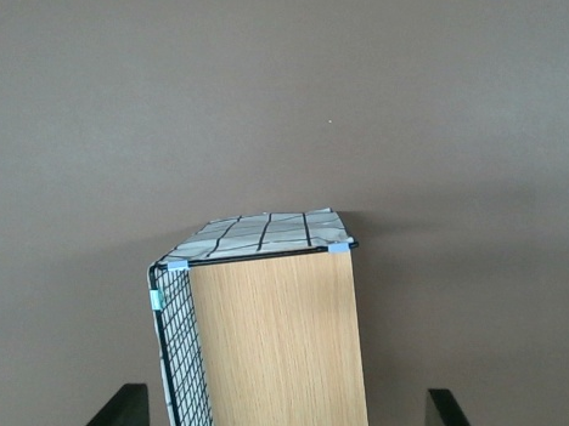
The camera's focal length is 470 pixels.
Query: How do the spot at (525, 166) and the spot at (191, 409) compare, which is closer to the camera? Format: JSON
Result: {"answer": "spot at (191, 409)"}
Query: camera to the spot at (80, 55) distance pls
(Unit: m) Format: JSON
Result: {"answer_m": 0.559}
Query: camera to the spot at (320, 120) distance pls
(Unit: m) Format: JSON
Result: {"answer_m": 0.555}
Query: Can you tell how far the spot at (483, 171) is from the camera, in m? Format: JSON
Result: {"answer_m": 0.551}
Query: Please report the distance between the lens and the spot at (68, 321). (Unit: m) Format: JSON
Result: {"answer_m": 0.587}
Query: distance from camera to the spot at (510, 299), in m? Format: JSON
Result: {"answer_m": 0.565}
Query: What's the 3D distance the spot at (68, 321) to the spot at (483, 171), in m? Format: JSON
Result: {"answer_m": 0.534}
